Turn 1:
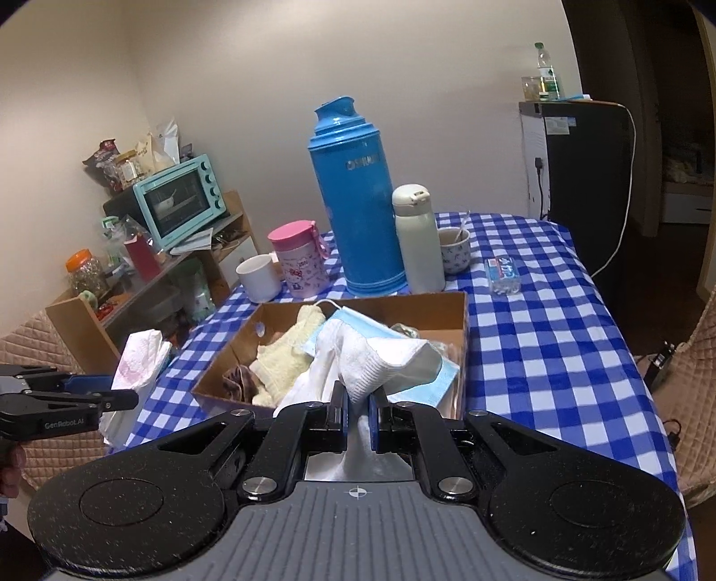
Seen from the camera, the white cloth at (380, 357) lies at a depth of 120 millimetres.
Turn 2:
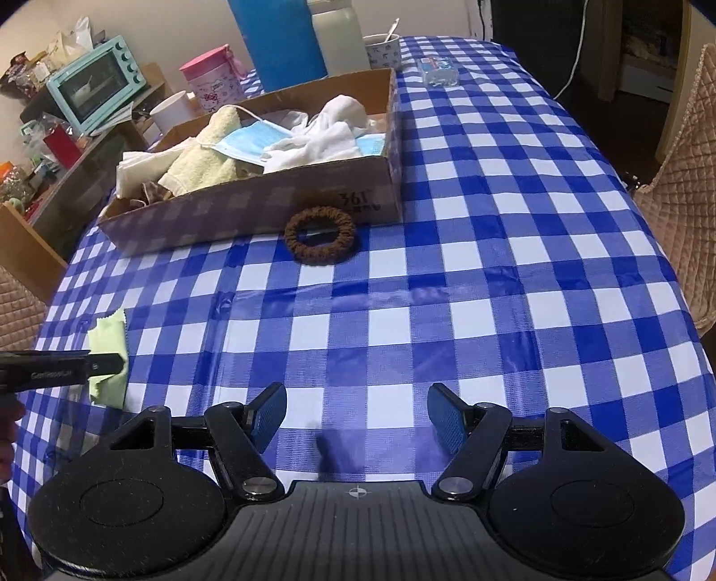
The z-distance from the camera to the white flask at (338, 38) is 362 millimetres.
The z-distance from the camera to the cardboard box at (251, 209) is 268 millimetres.
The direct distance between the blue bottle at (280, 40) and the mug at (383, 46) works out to 162 millimetres.
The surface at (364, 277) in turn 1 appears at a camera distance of 602 millimetres.
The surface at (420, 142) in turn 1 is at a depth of 1107 millimetres.
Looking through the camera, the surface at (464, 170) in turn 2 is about 290 millimetres away.
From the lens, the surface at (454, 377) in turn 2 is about 193 millimetres away.
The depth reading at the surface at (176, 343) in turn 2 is 253 millimetres.
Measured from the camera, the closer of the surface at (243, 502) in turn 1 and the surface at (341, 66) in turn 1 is the surface at (243, 502) in turn 1.
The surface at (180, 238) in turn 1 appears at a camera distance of 1160 millimetres.
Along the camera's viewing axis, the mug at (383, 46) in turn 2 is 410 millimetres out.
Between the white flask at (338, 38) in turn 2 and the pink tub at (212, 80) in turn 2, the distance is 234 millimetres.
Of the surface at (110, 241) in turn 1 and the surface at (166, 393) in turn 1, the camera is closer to the surface at (166, 393) in turn 1.
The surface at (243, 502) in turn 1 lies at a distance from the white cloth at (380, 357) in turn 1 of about 76 millimetres.
